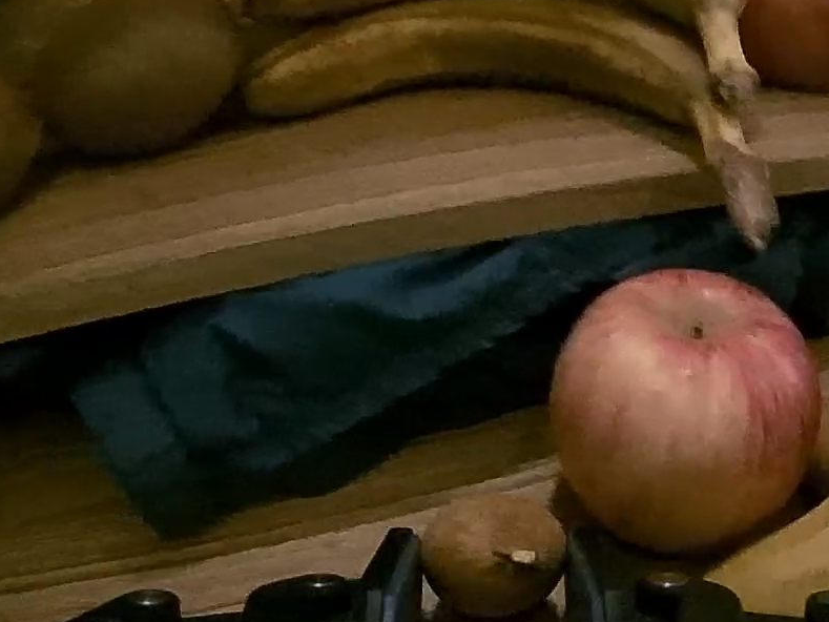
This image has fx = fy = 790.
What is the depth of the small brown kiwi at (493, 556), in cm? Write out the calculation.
Actual span ≈ 2.5 cm
Opposite edges: (491, 493), (496, 620)
Span in the image = sqrt((496 - 491)^2 + (620 - 493)^2) = 127 px
Depth = focal length * actual span / span in the image = 790 * 2.5 / 127 = 15.6 cm
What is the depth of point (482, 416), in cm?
21.5
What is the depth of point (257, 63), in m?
0.21
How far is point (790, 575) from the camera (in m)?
0.14
